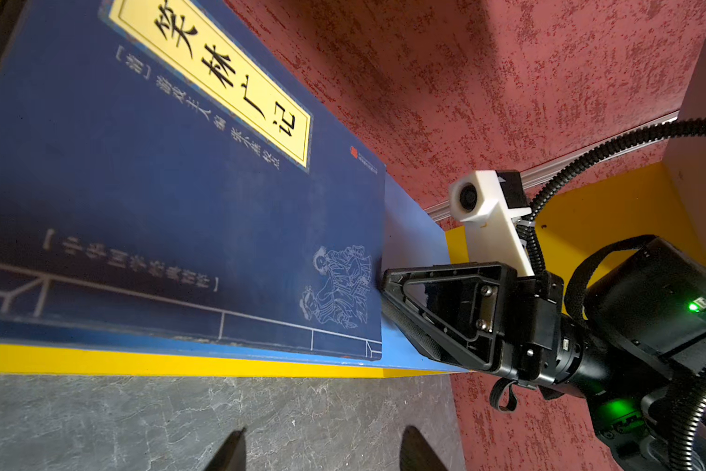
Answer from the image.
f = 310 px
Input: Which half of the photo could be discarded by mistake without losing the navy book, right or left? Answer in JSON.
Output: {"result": "right"}
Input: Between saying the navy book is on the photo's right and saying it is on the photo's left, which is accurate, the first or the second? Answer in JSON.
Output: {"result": "the second"}
